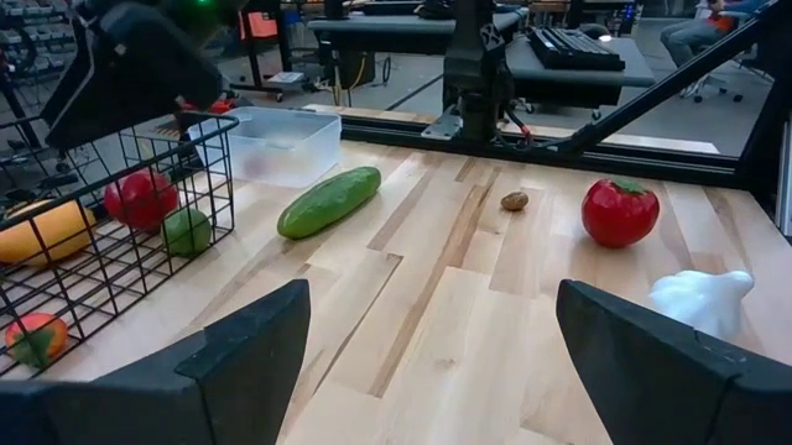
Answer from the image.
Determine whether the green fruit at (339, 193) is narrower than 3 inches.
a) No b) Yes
b
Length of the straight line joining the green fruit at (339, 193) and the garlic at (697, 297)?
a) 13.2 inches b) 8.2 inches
a
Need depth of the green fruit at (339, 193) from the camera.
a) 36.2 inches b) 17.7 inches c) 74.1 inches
b
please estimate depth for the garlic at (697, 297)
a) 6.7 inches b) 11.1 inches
b
